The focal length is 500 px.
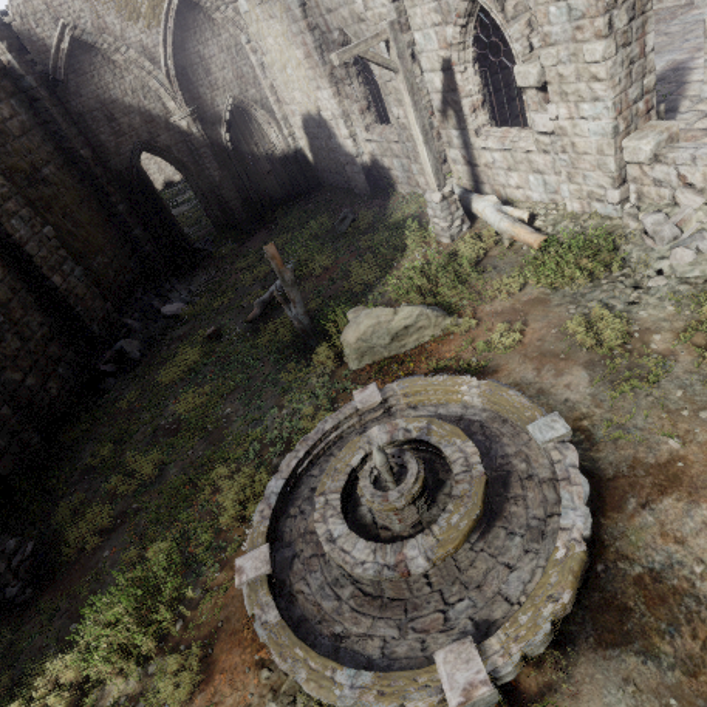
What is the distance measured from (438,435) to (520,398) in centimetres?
123

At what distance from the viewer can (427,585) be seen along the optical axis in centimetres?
522

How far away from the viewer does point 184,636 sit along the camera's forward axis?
648cm

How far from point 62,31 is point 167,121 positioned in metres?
3.83

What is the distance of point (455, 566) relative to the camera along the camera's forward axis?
525 centimetres

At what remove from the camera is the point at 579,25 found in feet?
25.2

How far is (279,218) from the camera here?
19.0 meters

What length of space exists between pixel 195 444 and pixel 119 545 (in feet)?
6.70

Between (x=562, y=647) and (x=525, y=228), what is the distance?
7.43 m

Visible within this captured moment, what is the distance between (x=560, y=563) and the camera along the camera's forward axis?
4.69 m

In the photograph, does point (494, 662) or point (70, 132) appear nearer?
point (494, 662)

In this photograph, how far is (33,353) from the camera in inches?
513

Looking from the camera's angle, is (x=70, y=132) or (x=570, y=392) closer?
(x=570, y=392)

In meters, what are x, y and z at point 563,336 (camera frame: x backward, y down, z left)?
(-7.49, -0.28, -3.29)

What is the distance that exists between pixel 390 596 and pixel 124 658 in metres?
3.80

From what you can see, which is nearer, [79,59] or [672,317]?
[672,317]

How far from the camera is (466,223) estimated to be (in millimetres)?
11692

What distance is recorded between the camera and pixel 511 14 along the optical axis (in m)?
9.24

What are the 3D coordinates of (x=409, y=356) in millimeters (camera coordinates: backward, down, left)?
(-8840, 32, -1030)

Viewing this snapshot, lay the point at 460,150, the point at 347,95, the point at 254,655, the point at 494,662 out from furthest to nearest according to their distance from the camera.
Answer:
1. the point at 347,95
2. the point at 460,150
3. the point at 254,655
4. the point at 494,662

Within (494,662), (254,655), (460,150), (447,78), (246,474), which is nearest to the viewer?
(494,662)

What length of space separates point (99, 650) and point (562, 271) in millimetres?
8954

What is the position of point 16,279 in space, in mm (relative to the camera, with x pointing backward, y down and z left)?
(-13219, -1953, 8585)
